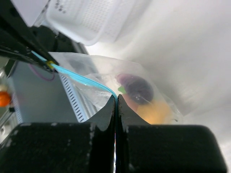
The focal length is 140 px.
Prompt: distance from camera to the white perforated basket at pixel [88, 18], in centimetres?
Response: 49.5 centimetres.

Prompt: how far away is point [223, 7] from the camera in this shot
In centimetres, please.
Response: 29.1 centimetres.

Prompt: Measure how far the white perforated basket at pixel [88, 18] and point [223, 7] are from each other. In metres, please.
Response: 0.390 metres.

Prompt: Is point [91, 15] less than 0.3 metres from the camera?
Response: No.

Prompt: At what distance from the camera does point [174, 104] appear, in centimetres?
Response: 32.5 centimetres.

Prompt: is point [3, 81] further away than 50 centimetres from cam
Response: Yes.

